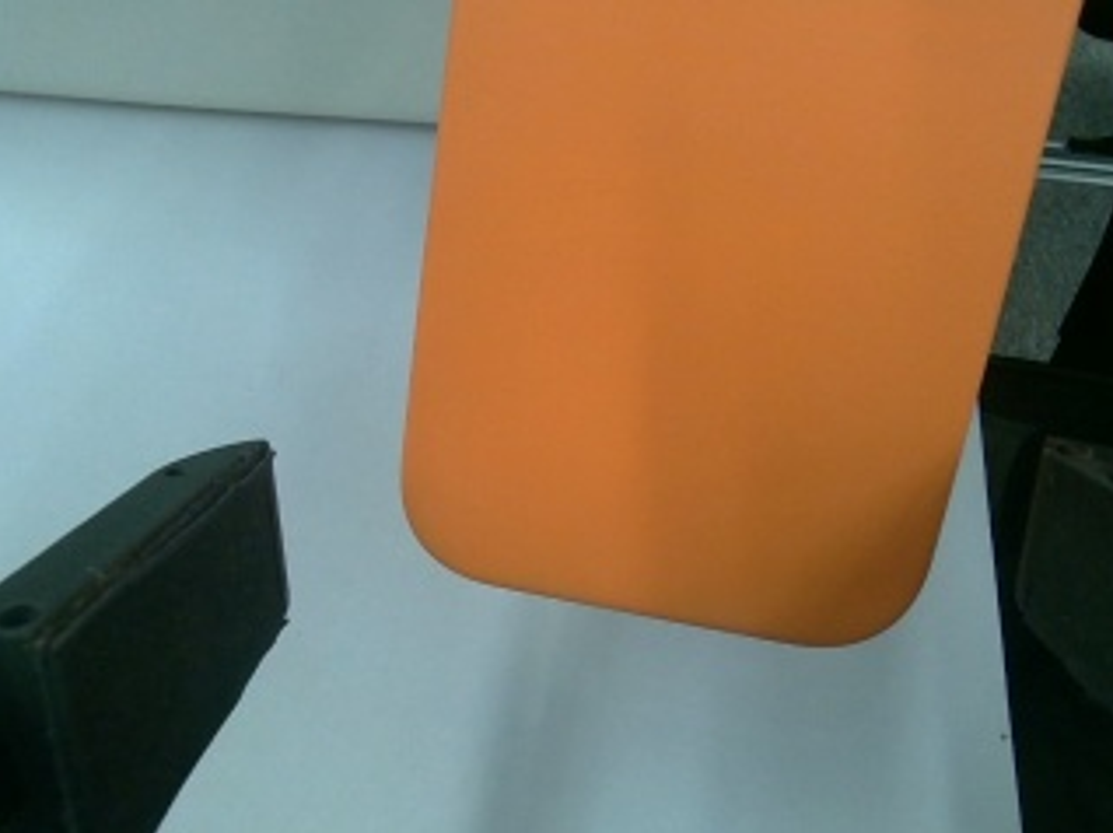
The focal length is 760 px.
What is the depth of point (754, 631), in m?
0.104
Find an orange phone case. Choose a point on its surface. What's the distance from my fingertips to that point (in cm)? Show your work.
Where the fingertips would meet: at (636, 470), depth ≈ 11.4 cm
Orange phone case: at (736, 166), depth ≈ 8.8 cm
Forward = object depth − fingertip depth = 8.8 − 11.4 = -2.6 cm
Right of the fingertips ≈ 1.0 cm
Down from the fingertips ≈ -3.7 cm
Distance = √(forward² + right² + down²) = √((-2.6)² + 1.0² + (-3.7)²) = 4.6 cm
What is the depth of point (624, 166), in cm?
9.0
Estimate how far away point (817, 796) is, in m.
0.162
